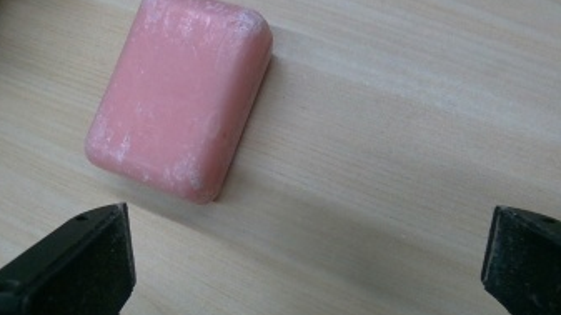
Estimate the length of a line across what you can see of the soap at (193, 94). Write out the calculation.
Actual size ≈ 5.5 cm
Edges: (116, 65), (249, 116)
Size in the image = √((249 - 116)² + (116 - 65)²) = 142 px
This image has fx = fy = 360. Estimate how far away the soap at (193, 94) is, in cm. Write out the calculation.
Distance = focal length × actual size / size in the image = 360 × 5.5 / 142 = 13.9 cm
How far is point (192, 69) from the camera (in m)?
0.134
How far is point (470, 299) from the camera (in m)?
0.135
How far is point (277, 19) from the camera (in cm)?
16.1
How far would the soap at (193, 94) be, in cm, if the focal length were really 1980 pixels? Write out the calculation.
Distance = focal length × actual size / size in the image = 1980 × 5.5 / 142 = 76.7 cm
